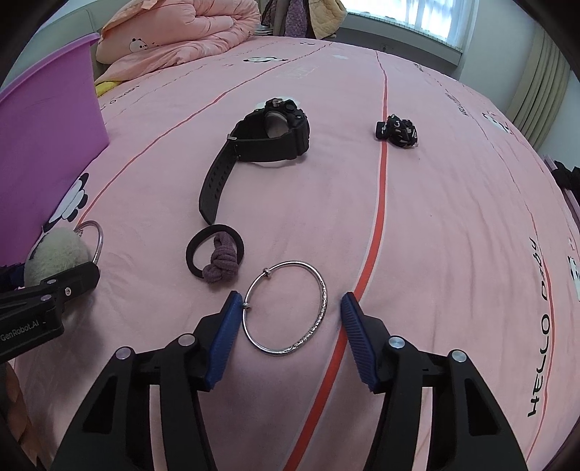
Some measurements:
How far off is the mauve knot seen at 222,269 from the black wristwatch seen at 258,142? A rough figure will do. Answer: about 11 cm
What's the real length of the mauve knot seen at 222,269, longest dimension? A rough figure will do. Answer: about 3 cm
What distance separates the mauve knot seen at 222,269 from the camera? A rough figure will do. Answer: about 12 cm
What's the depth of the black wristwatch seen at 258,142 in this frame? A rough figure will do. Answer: about 16 cm
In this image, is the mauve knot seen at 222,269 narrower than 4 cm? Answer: yep
